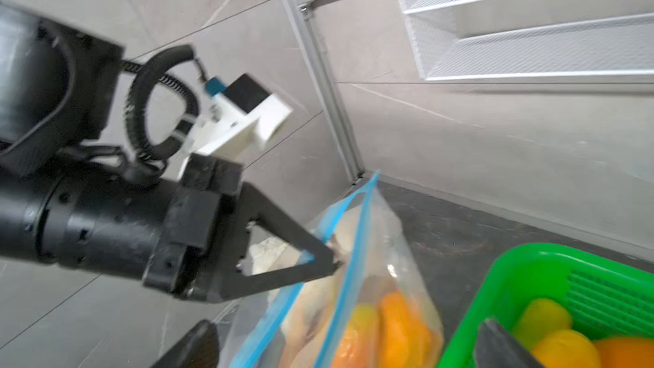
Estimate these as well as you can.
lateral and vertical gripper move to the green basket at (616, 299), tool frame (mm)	278 right; 182 down
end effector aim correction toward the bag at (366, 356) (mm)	12 right; 202 down
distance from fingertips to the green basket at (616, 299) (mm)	372
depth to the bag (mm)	294
